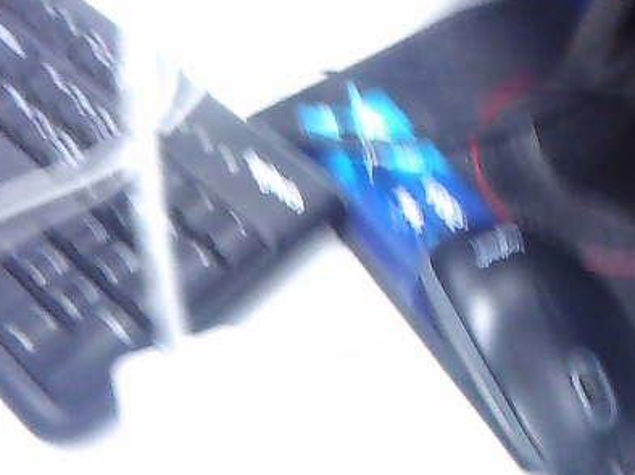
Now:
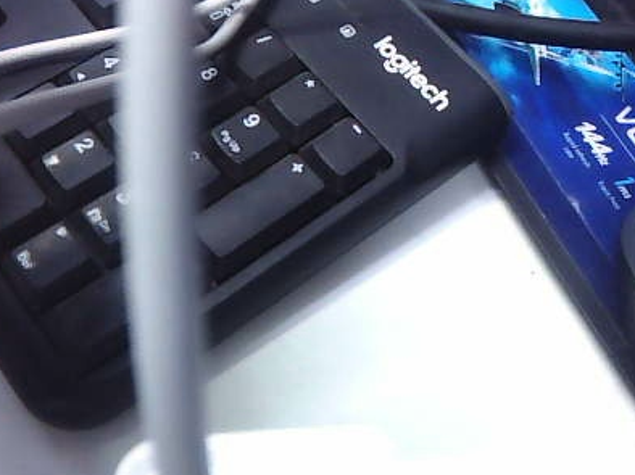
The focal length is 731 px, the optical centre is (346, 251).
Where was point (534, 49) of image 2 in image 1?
[368, 162]
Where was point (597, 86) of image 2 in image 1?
[411, 178]
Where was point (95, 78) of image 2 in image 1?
[58, 216]
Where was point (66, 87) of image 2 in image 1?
[41, 226]
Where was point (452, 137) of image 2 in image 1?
[307, 225]
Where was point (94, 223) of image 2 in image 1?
[72, 314]
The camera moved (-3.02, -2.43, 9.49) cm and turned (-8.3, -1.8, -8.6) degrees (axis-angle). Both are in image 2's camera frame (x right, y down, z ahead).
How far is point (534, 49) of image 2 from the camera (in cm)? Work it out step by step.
Match in image 1: (368, 162)
Lens distortion: small
With the camera's turn undone = (368, 162) rotated by (8.3, 1.8, 8.6) degrees = (413, 58)
Parallax in x = 413 - 534 = -121 px
Pixels from centre = 413 - 346 = 67 px
Depth = (focal length * move right - pixels from centre * move ahead) / parallax = (731 * (-3.02) - 67 * 9.49) / (-121) = (-2207.62 - 635.83) / (-121) = -2843.45 / (-121) = 23.5 cm
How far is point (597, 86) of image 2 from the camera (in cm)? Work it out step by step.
Match in image 1: (411, 178)
Lens distortion: small
With the camera's turn undone = (411, 178) rotated by (8.3, 1.8, 8.6) degrees = (455, 81)
Parallax in x = 455 - 597 = -142 px
Pixels from centre = 455 - 346 = 109 px
Depth = (focal length * move right - pixels from centre * move ahead) / parallax = (731 * (-3.02) - 109 * 9.49) / (-142) = (-2207.62 - 1034.41) / (-142) = -3242.03 / (-142) = 22.8 cm
